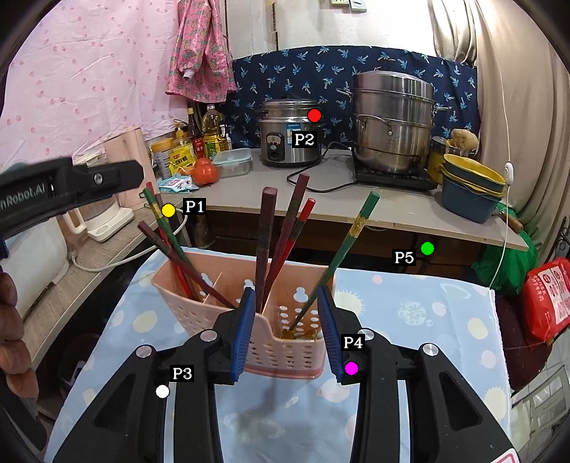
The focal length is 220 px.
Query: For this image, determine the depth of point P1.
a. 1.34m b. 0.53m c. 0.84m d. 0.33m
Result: b. 0.53m
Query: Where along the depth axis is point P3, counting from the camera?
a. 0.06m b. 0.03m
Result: a. 0.06m
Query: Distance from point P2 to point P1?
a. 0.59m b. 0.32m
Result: a. 0.59m
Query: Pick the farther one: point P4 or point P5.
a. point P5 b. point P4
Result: a. point P5
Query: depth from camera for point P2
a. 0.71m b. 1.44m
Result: a. 0.71m
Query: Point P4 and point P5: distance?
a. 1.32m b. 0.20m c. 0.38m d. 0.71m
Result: d. 0.71m
